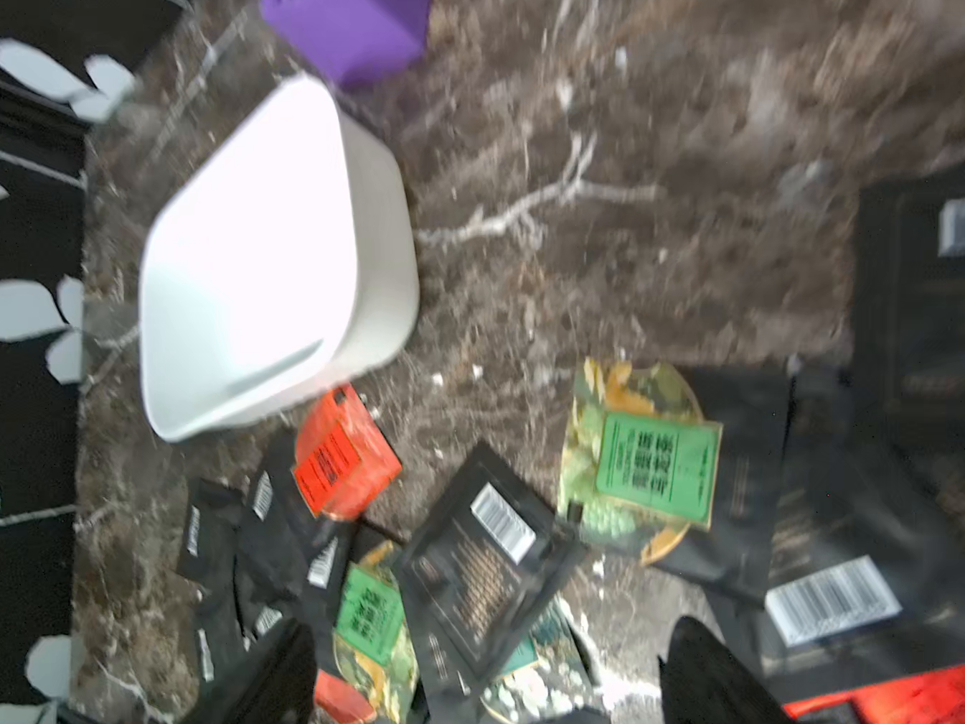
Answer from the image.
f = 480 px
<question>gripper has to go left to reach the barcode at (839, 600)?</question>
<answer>no</answer>
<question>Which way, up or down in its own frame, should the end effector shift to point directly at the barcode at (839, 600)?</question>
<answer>down</answer>
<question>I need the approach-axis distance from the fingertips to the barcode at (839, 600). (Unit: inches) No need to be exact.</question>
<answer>2 inches</answer>
